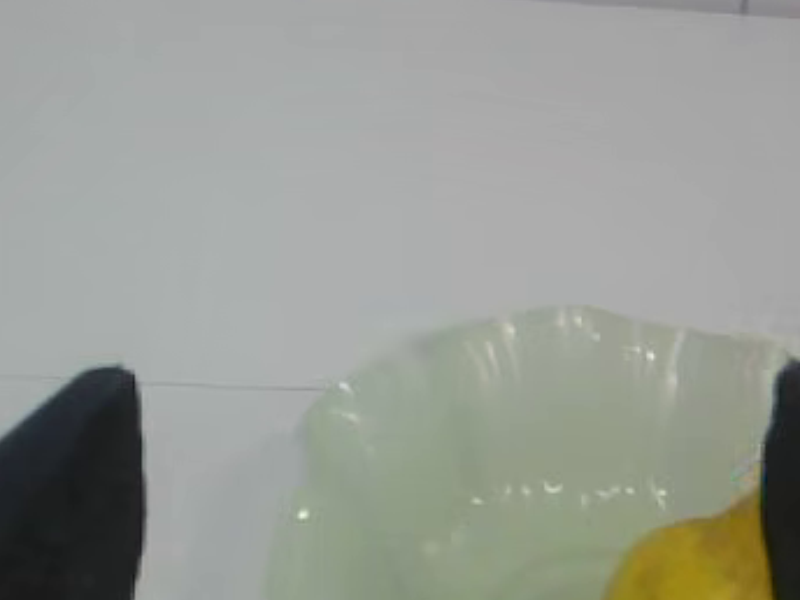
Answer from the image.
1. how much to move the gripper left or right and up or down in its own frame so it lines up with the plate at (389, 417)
Move 17 mm left and 137 mm down.
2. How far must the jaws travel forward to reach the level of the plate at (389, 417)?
Roughly 205 mm.
